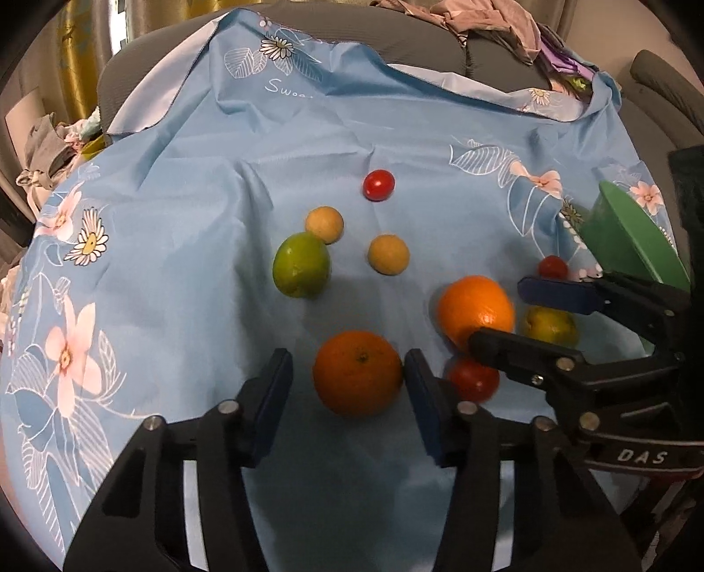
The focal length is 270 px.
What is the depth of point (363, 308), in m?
0.16
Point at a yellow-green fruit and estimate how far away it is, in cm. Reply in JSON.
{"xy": [546, 324], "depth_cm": 13.6}
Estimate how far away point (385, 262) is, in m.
0.17
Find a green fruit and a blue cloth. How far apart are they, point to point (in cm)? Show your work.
Green fruit: pixel (302, 261), depth ≈ 14.1 cm
Blue cloth: pixel (148, 302), depth ≈ 14.0 cm
Offset in the image plane ≈ 11.0 cm
Depth offset = 14.1 - 14.0 = 0.1 cm
Total distance = sqrt(offset in the image plane^2 + depth offset^2) = sqrt(11.0^2 + 0.1^2) = 11.0 cm
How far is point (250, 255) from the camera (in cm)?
14.5
